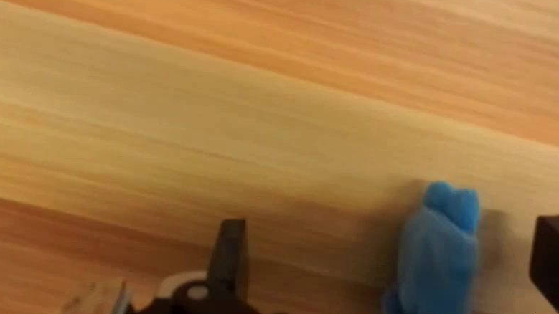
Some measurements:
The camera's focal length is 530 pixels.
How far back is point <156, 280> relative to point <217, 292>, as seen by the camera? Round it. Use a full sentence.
From the camera, point <156, 280> is more distant than point <217, 292> by 7 cm.

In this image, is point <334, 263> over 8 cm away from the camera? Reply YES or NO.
YES.

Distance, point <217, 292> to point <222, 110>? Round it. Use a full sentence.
The distance of point <217, 292> from point <222, 110> is about 8 cm.

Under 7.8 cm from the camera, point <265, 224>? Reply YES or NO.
NO.

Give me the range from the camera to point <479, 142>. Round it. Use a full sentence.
Looking through the camera, point <479, 142> is about 18 cm away.

